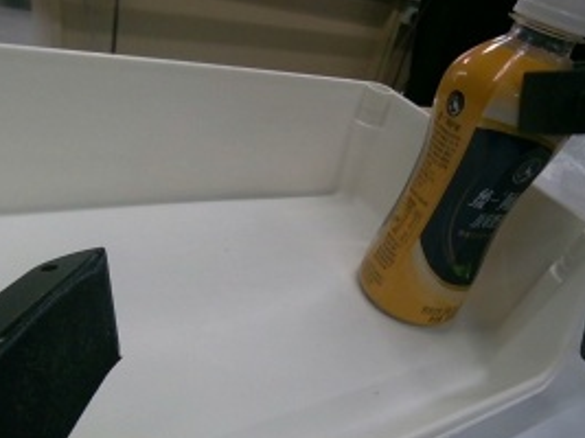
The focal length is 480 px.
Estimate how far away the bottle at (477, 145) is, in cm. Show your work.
Real size ≈ 5.1 cm
Endpoints: (431, 125), (537, 172)
Size in pixels = √((537 − 431)² + (172 − 125)²) = 116 px
Depth = focal length × real size / size in pixels = 480 × 5.1 / 116 = 21.1 cm
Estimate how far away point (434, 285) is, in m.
0.242
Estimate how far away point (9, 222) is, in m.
0.242
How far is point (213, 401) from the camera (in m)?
0.193
